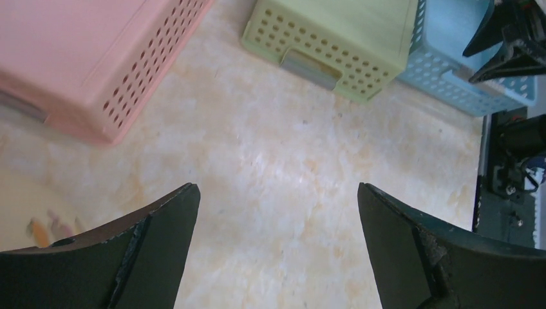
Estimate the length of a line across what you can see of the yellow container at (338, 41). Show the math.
True span ≈ 20.0 cm
Opposite edges: (250, 51), (408, 51)
Apparent span = 408 − 250 = 158 px
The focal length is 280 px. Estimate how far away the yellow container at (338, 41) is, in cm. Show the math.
Distance = focal length × true span ÷ apparent span = 280 × 20.0 ÷ 158 = 35.4 cm
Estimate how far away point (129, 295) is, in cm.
8.1
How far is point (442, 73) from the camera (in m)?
0.388
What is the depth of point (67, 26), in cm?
22.7
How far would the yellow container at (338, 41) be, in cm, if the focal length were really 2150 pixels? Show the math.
Distance = focal length × true span ÷ apparent span = 2150 × 20.0 ÷ 158 = 272.2 cm
